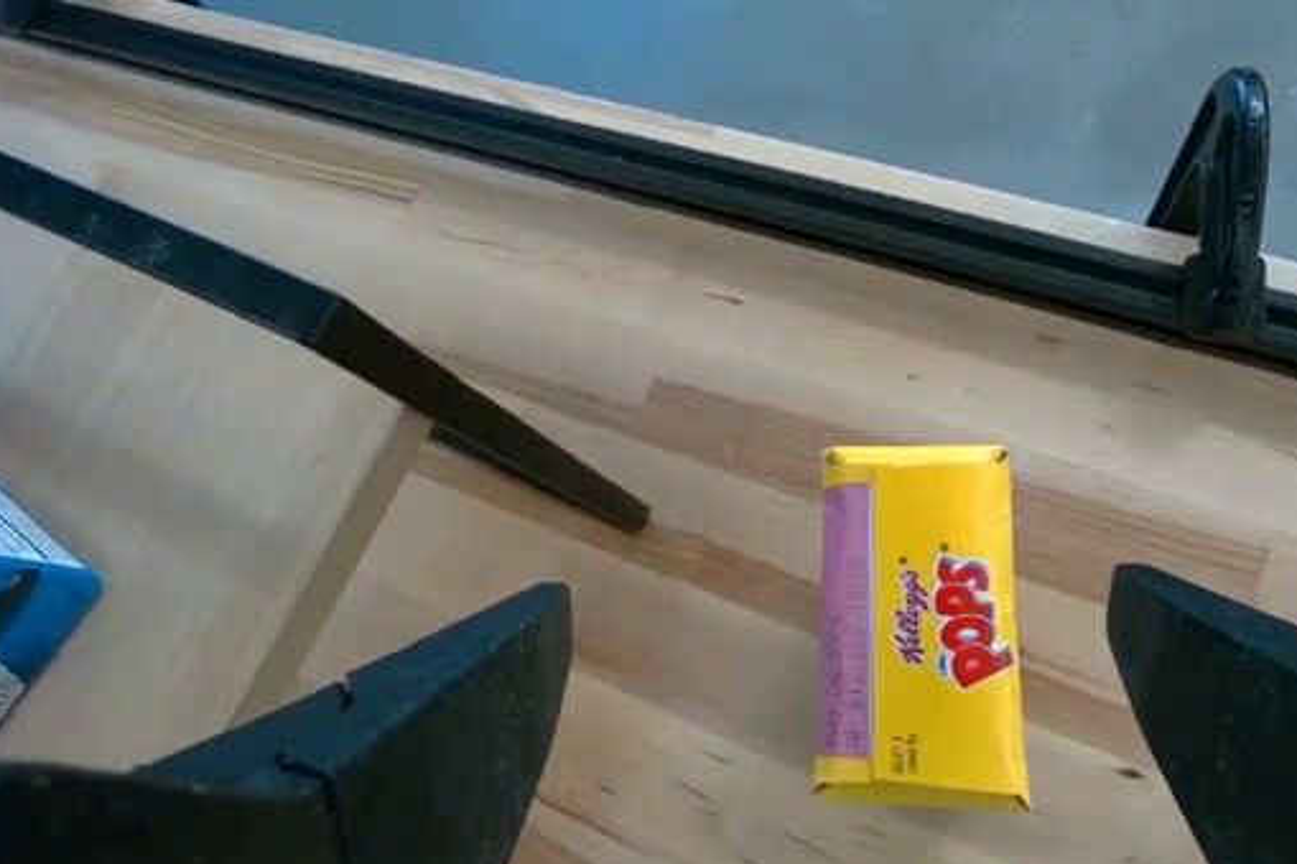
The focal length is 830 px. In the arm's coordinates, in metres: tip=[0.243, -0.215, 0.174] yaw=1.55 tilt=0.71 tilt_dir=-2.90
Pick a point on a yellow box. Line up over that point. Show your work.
Yellow box: pixel (921, 625)
Where the gripper would land: (878, 645)
Gap right in the picture ≈ 0.009 m
Gap up in the picture ≈ 0.003 m
Picture right, in the arm's axes = (cos(yaw), sin(yaw)) = (cos(1.55), sin(1.55)) = (0.021, 1.000)
Picture up, in the arm's axes = (-sin(yaw), cos(yaw)) = (-1.000, 0.021)
Move = gap right × picture right + gap up × picture up = 0.009 × (0.021, 1.000) + 0.003 × (-1.000, 0.021) = (-0.003, 0.009) m
New position = tip + move = (0.243, -0.215) + (-0.003, 0.009) = (0.240, -0.206) m
Length of the move = √((-0.003)² + 0.009²) = 0.009 m
Lined up before moving (within 0.02 m)? 0.009 < 0.02, so yes
